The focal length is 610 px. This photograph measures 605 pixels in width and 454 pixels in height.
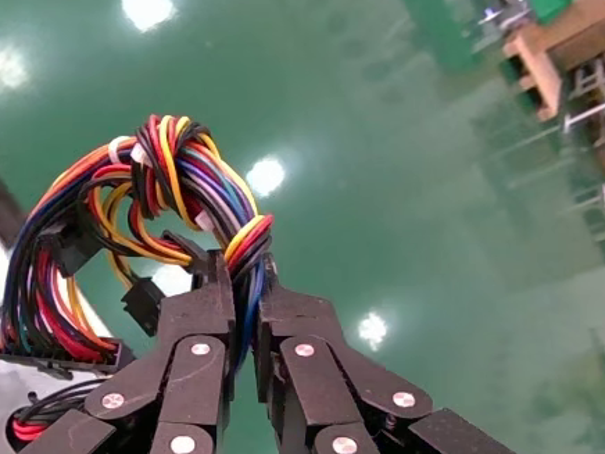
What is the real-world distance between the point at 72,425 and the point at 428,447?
0.05 meters

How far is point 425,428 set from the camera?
95 millimetres

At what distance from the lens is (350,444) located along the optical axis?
0.09m

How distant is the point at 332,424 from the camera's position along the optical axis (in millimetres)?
93

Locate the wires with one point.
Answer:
[164,192]

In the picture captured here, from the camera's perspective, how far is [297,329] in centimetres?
12.3

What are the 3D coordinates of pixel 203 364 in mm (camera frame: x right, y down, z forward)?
(-18, 25, 106)

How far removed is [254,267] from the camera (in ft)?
0.48

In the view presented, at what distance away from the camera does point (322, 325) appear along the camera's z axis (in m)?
0.12

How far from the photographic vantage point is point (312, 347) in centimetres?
11.5

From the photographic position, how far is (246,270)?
0.14 m

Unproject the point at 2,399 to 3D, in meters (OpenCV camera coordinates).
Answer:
(-0.115, 0.066, 0.213)
